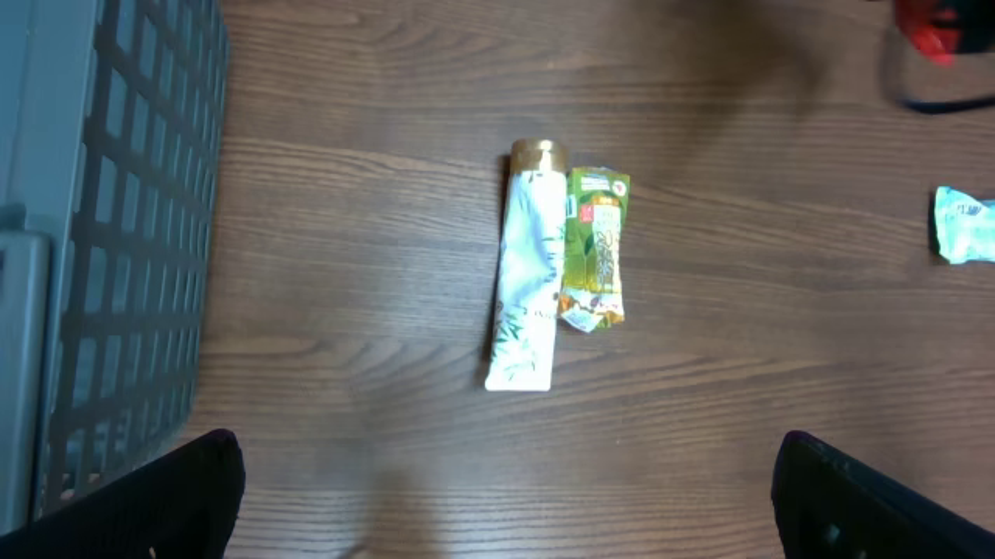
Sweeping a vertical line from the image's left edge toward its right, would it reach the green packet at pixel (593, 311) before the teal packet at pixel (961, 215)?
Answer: yes
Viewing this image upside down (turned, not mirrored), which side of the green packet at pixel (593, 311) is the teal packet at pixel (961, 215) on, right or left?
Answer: left
